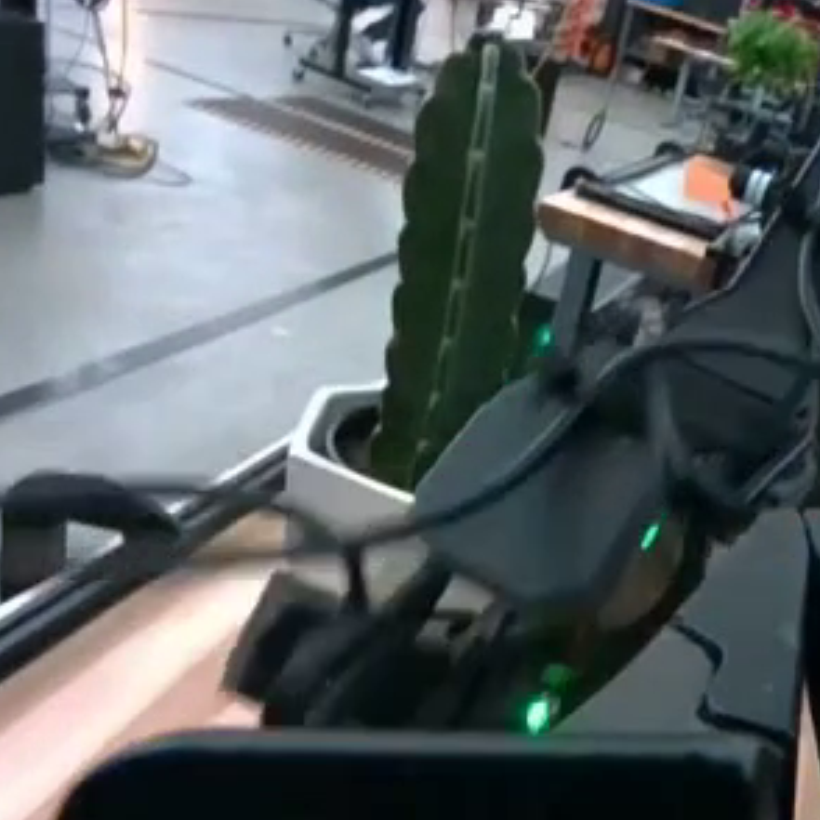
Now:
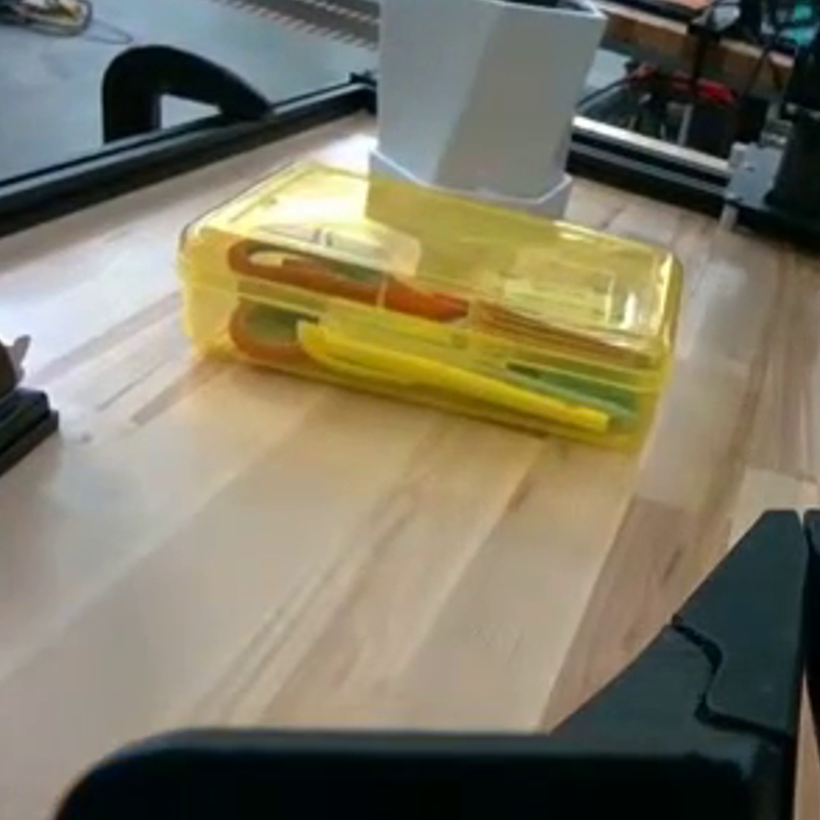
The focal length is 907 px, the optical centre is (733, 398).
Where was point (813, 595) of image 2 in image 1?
on the gripper
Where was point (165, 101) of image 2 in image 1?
[71, 522]
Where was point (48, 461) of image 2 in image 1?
out of view
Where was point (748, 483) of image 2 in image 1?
out of view
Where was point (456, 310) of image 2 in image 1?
out of view
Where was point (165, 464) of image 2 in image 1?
out of view
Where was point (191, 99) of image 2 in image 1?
[96, 525]
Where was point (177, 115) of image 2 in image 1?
[82, 537]
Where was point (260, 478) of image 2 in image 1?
out of view
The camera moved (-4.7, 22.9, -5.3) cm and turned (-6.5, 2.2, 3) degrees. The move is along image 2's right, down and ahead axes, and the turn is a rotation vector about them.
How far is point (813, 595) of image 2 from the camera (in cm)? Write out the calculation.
In image 1: it moves with the camera, so can't triangulate
Estimated depth ≈ 8.5 cm
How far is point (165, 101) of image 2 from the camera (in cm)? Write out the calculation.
In image 1: (71, 522)
Lens distortion: too large to triangulate
Estimated depth ≈ 58.1 cm
